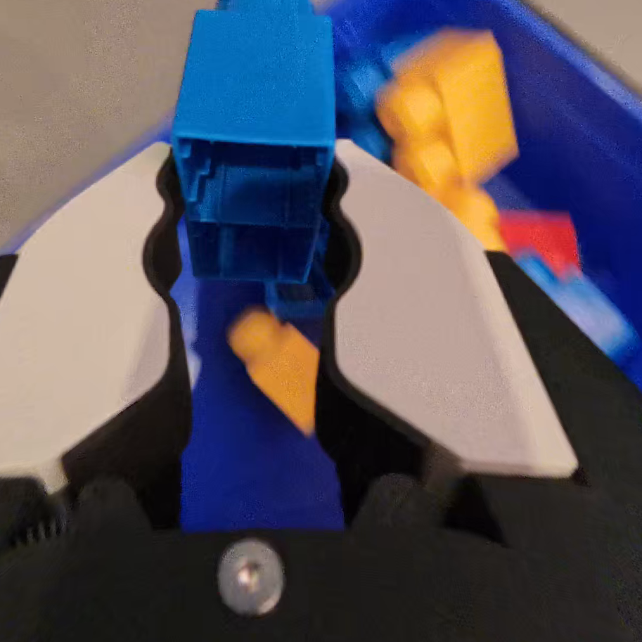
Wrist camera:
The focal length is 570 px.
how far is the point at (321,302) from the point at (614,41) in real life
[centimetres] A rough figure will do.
about 27 centimeters
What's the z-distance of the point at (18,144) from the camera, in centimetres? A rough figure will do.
about 31 centimeters
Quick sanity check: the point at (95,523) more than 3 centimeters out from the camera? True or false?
true
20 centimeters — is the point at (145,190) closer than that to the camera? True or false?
true
